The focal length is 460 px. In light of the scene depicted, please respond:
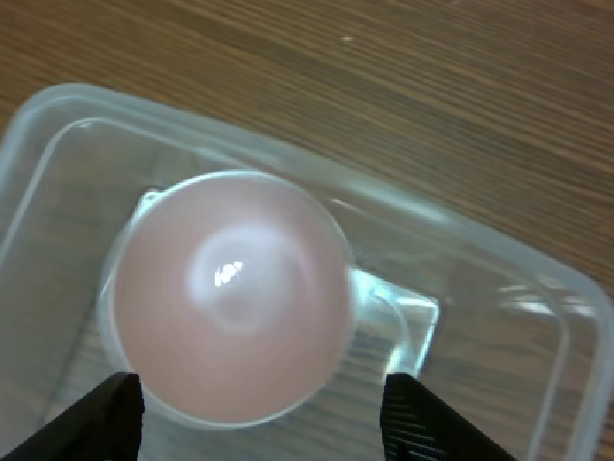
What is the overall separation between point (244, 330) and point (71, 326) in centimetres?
12.8

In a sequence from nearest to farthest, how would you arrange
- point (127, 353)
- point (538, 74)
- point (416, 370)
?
point (127, 353) → point (416, 370) → point (538, 74)

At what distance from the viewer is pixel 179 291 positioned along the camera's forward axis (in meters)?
0.136

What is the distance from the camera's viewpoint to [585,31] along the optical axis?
257mm

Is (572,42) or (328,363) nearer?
(328,363)

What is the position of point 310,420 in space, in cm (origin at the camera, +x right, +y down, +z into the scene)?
(0.1, 9.3, 22.3)

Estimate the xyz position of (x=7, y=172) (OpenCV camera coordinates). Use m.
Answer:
(-0.090, -0.017, 0.127)

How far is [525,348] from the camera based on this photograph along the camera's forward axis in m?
0.237

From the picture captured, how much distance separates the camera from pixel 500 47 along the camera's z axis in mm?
252

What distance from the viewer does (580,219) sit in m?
0.247

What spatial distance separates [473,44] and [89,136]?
0.203 m

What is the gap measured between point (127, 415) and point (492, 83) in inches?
9.36

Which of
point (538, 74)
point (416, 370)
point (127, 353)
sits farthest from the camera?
point (538, 74)

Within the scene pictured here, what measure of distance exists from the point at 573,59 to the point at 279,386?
9.15 inches

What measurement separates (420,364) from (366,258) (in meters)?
0.058

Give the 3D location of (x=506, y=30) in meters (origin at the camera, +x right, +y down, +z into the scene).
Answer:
(0.104, -0.105, 0.253)

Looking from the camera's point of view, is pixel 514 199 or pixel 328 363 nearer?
pixel 328 363

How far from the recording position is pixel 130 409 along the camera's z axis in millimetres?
88

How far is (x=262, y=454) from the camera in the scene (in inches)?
8.63

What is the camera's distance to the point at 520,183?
0.246 metres

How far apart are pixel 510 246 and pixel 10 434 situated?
266mm

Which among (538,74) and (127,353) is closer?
(127,353)

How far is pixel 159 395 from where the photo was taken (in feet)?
0.431
